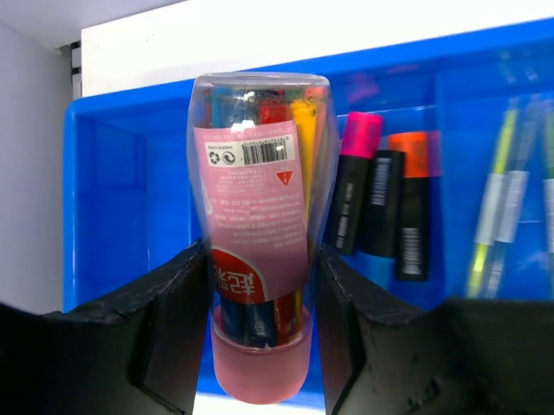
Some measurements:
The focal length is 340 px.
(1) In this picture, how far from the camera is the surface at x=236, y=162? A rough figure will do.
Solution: roughly 10 centimeters
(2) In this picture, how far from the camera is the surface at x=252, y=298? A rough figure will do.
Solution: roughly 12 centimeters
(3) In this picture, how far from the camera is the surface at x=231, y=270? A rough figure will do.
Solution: roughly 11 centimeters
